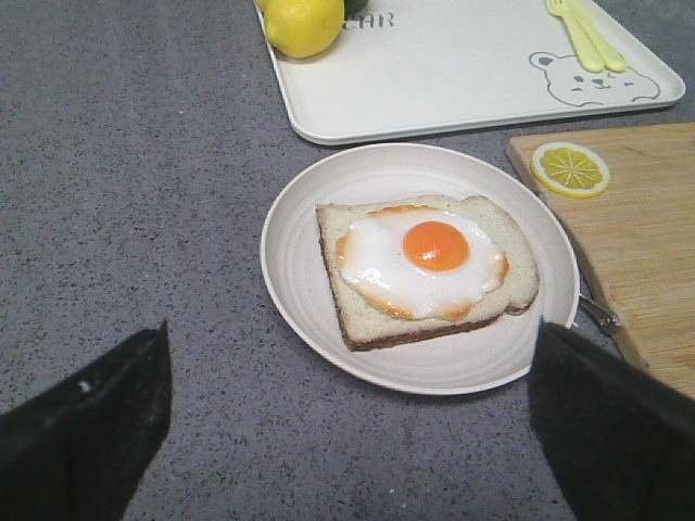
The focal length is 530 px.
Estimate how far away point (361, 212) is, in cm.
35.7
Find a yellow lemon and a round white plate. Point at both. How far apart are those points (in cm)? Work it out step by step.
Yellow lemon: at (302, 27), depth ≈ 47.6 cm
Round white plate: at (489, 357), depth ≈ 31.1 cm
Offset across the image ≈ 28.4 cm
Depth offset = 47.6 - 31.1 = 16.5 cm
Distance = √(offset across the image² + depth offset²) = √(28.4² + 16.5²) = 32.8 cm
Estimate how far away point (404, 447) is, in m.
0.279
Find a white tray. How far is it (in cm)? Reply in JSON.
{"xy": [414, 67], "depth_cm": 51.7}
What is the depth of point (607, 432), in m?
0.082
